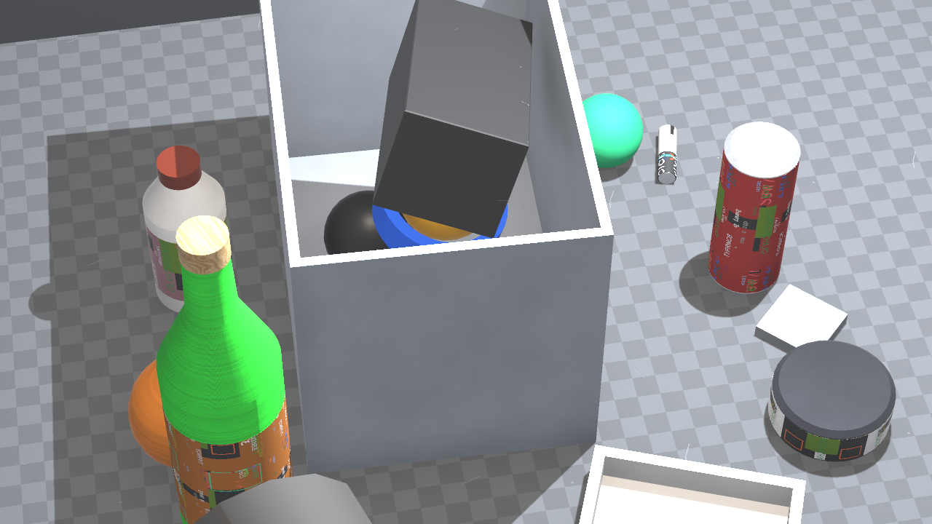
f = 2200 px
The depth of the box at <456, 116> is 1.4 meters.
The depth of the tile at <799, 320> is 1.6 meters.
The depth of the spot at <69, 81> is 1.7 meters.
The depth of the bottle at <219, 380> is 1.3 meters.
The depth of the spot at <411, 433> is 1.5 meters.
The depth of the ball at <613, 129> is 1.6 meters.
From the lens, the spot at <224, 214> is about 1.5 meters away.
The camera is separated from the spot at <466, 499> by 1.5 meters.
